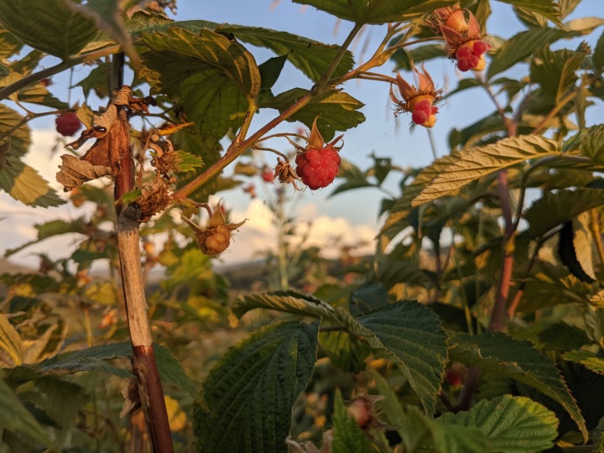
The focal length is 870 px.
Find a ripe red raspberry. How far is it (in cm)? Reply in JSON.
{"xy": [318, 167], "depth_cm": 33.6}
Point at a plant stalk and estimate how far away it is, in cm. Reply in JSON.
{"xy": [137, 295], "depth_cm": 31.1}
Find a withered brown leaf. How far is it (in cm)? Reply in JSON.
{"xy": [110, 140], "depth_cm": 32.2}
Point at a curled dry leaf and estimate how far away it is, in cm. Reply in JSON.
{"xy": [79, 172], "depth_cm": 31.3}
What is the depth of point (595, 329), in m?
0.389
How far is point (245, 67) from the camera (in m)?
0.321
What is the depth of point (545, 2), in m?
0.323
